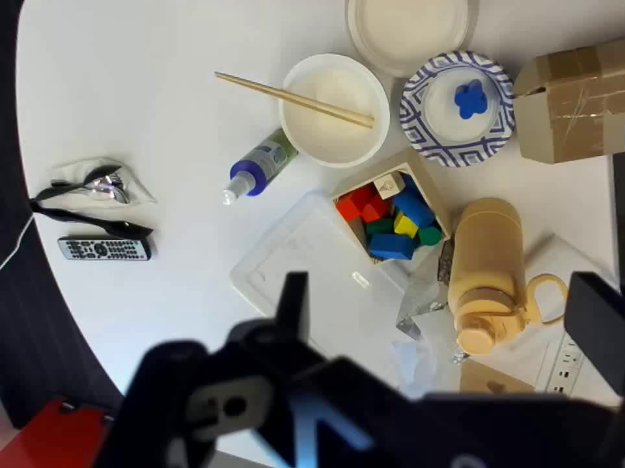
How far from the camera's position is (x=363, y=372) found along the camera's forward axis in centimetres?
9.4

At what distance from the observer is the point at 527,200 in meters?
0.680

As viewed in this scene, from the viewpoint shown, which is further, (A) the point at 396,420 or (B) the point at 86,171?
(B) the point at 86,171

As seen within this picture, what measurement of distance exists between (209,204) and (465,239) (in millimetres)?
458

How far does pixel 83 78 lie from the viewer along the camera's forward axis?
2.671ft

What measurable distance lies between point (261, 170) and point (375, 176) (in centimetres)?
15.7

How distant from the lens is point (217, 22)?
69.5cm

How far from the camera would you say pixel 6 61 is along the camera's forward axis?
5.888ft

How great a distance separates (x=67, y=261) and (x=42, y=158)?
0.231m

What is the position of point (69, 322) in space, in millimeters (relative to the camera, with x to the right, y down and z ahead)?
(-1159, 423, 2381)

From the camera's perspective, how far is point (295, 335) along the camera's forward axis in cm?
12.0

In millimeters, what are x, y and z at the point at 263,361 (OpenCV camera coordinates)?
(-11, 28, 107)

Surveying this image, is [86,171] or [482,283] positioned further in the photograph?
[86,171]

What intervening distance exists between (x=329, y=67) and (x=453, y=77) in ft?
0.543

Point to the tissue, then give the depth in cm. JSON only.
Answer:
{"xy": [415, 364], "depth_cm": 63.6}

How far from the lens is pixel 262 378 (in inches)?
4.20

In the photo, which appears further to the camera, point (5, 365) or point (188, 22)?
point (5, 365)

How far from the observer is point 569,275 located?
2.325ft
